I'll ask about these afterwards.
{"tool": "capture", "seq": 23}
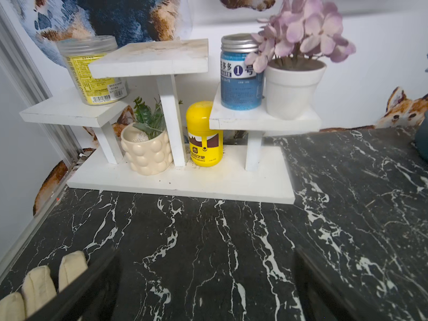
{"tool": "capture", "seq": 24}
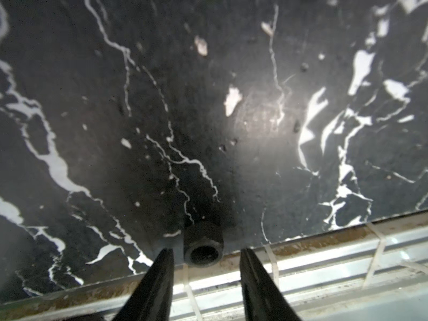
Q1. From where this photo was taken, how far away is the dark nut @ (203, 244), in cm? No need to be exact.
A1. 9 centimeters.

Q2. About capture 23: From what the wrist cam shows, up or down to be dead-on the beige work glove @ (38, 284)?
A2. Down.

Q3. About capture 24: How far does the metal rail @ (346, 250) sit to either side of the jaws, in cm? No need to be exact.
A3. Right: 9 centimeters.

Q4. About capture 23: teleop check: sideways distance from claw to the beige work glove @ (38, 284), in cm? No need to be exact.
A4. Left: 23 centimeters.

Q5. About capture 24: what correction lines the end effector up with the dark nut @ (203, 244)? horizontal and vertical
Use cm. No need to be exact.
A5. Left: 0 centimeters / up: 1 centimeter.

